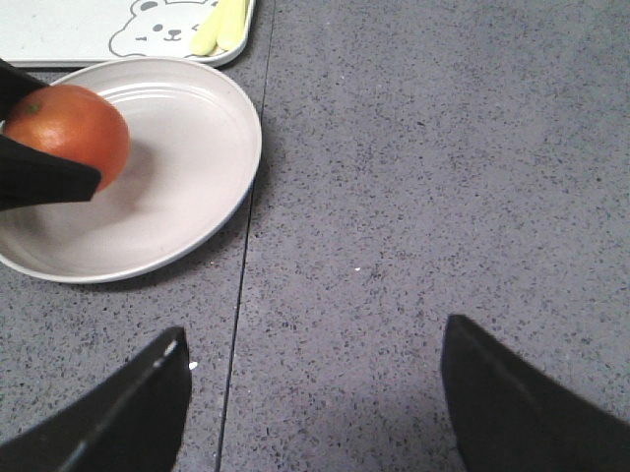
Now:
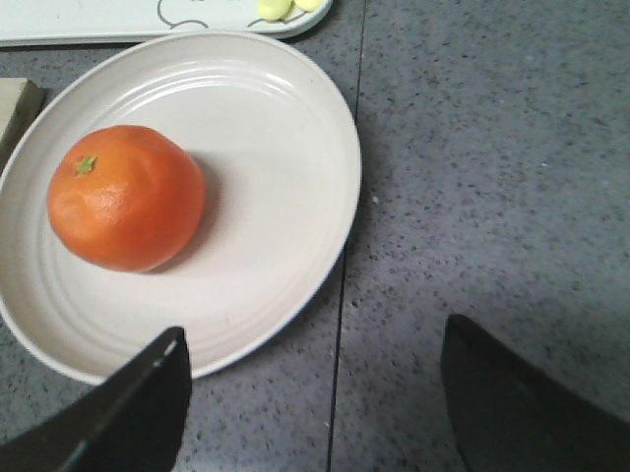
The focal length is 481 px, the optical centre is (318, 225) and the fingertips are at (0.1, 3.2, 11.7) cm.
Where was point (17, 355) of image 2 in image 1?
out of view
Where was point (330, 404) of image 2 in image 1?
[237, 296]
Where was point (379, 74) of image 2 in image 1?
[278, 93]
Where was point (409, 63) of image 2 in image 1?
[299, 87]
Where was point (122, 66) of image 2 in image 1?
[79, 80]
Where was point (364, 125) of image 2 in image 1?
[267, 125]
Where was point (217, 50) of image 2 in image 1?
[156, 71]
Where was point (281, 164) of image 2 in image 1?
[204, 148]
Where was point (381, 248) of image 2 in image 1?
[276, 201]
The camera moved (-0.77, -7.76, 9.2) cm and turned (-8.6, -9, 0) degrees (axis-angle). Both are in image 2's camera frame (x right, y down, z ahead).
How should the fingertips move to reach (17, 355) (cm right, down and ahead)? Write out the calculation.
In image 1: out of view, so can't triangulate
Depth by eye ≈ 25.1 cm
Right of the camera ≈ -15.5 cm
Down from the camera ≈ 6.7 cm
From the fingertips = (right, down, depth) − fingertips = (-15.5, 6.7, 25.1) − (0.1, 3.2, 11.7) = (-15.6, 3.5, 13.4) cm
If I closed now, would that point be between the fingertips? no
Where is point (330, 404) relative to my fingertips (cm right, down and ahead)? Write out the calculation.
In image 1: (237, 296)
Lens distortion: small
With the camera's turn undone = (237, 296) rotated by (8.6, 9, 0) degrees = (314, 223)
Shift in y = 223 − 404 = -181 px
Pixels from centre = 223 − 225 = -2 px
Depth = (focal length × move down − pixels from centre × move ahead) ÷ shift = (481 × (-7.76) − (-2) × 9.2) ÷ (-181) = (-3732.56 − (-18.4)) ÷ (-181) = -3714.16 ÷ (-181) = 20.5 cm
Right of the camera = (x − centre x) × depth ÷ focal length = (330 − 318) × 20.5 ÷ 481 = 0.5 cm
Down from the camera = (y − centre y) × depth ÷ focal length = (404 − 225) × 20.5 ÷ 481 = 7.6 cm
From the fingertips = (right, down, depth) − fingertips = (0.5, 7.6, 20.5) − (0.1, 3.2, 11.7) = (0.4, 4.4, 8.8) cm
If I closed now, would that point be between the fingertips? no
